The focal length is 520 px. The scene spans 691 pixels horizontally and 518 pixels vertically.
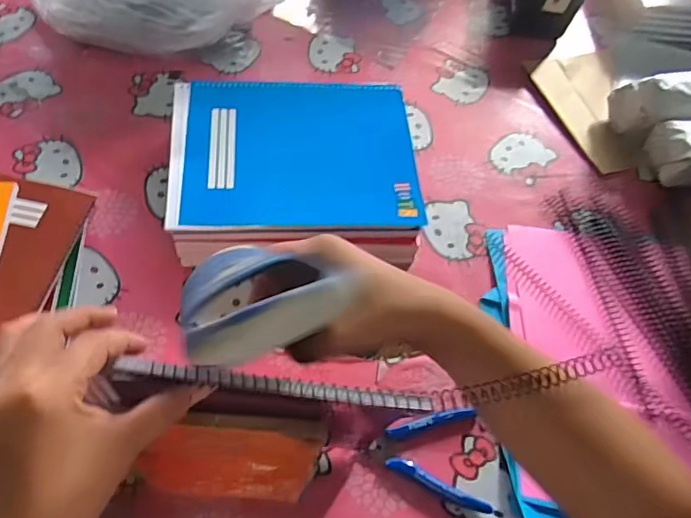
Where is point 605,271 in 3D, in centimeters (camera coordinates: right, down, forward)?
(28.3, 1.4, 62.1)

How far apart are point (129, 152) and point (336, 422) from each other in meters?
0.39

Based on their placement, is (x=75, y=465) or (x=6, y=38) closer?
(x=75, y=465)

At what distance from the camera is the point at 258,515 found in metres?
0.44

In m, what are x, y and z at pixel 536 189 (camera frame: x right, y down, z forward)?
(0.228, -0.085, 0.672)

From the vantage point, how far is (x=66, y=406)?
0.23 meters

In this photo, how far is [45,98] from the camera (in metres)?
0.62

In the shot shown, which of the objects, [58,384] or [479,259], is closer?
[58,384]

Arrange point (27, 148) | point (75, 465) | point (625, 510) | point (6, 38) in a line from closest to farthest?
point (75, 465) → point (625, 510) → point (27, 148) → point (6, 38)

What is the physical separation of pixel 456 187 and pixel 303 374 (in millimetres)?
302

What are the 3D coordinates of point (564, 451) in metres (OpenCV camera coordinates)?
(0.125, 0.112, 0.325)

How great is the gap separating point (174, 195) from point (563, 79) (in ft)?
1.89

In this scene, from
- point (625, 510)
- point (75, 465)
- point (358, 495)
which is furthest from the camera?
point (358, 495)

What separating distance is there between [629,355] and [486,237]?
180 millimetres

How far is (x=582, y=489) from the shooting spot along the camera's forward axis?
323 millimetres

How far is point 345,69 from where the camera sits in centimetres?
73.0

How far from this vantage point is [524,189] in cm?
67.4

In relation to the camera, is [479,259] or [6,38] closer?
[479,259]

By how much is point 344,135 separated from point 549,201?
26.3 cm

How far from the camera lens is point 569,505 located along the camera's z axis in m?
0.33

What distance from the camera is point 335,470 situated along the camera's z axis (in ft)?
1.54

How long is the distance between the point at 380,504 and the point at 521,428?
18.3 centimetres

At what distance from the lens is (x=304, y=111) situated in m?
0.60
